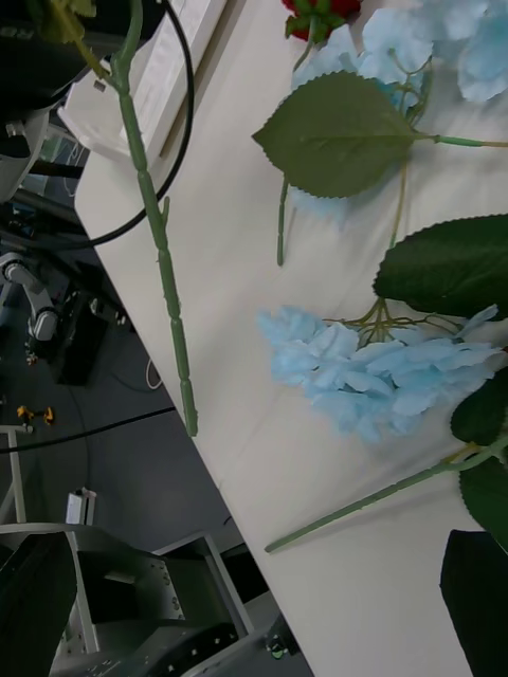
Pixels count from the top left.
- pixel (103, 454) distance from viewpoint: 89.5 inches.
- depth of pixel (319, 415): 14.3 inches.
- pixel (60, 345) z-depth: 101.0 inches.
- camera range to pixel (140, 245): 27.5 inches.
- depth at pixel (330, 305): 14.8 inches.
